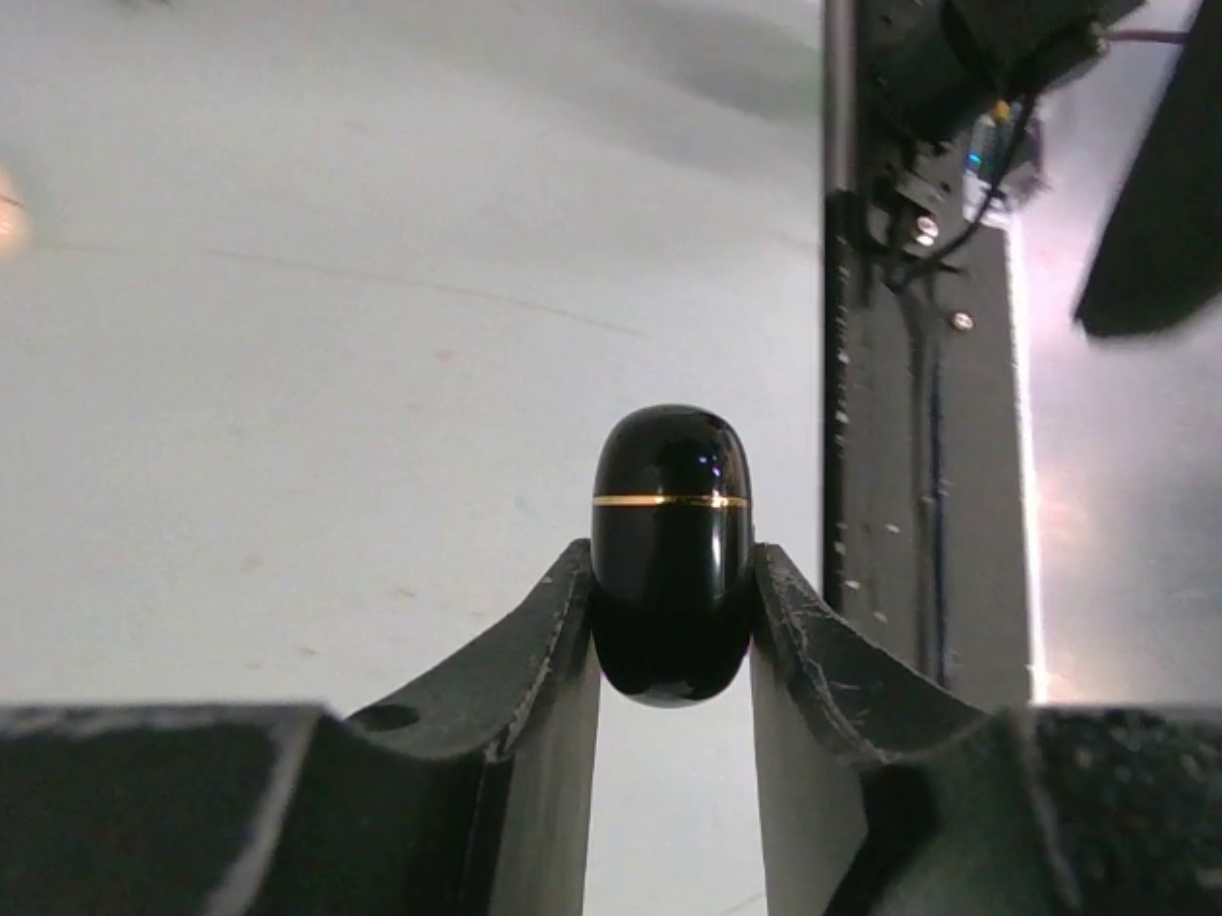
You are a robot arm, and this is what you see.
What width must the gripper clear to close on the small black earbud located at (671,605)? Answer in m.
0.021 metres

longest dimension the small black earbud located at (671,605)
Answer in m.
0.042 metres

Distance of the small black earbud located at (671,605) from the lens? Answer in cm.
11.0 centimetres

